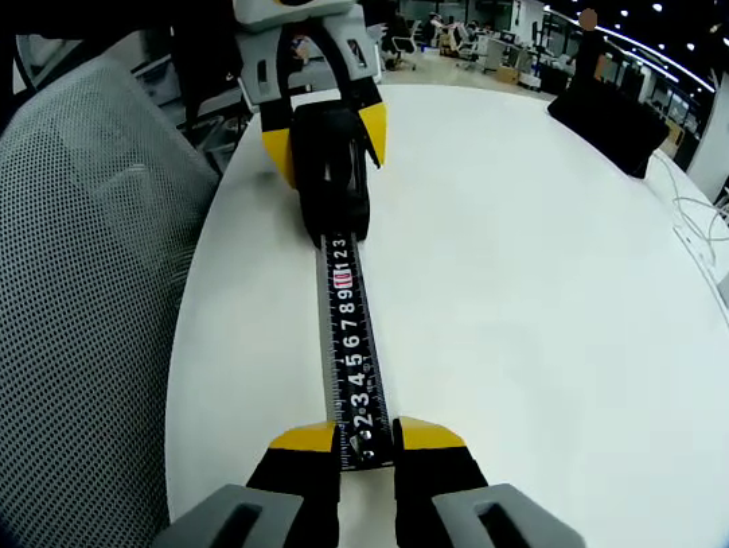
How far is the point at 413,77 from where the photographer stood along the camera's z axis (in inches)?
116.15

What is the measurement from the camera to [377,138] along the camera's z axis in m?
0.189

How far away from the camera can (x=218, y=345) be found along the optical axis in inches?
5.99

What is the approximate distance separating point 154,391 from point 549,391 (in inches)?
9.79

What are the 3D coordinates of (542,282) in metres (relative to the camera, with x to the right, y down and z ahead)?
(0.126, 0.004, 0.174)

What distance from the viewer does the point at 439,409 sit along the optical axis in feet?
0.418

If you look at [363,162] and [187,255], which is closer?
[363,162]

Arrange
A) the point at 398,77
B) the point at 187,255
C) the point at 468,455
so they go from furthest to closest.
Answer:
1. the point at 398,77
2. the point at 187,255
3. the point at 468,455

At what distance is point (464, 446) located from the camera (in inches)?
3.08

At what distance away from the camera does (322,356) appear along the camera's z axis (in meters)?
0.148

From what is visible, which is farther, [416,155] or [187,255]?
[416,155]

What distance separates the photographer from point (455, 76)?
3.121m

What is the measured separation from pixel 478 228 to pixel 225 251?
0.194m

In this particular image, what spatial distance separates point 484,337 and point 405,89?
0.474 meters

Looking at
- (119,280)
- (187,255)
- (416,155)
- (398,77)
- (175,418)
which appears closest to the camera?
(175,418)

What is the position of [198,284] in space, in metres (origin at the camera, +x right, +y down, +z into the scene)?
(-0.119, 0.007, 0.181)

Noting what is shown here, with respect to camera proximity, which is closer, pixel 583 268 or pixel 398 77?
pixel 583 268

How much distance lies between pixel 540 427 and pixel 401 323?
100mm

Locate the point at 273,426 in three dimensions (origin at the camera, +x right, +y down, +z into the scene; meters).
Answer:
(-0.046, 0.076, 0.124)

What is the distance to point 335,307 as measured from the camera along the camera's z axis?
0.493ft

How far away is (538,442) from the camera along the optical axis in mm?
110

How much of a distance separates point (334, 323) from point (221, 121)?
1.586m

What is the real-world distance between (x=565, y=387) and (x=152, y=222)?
1.052 ft
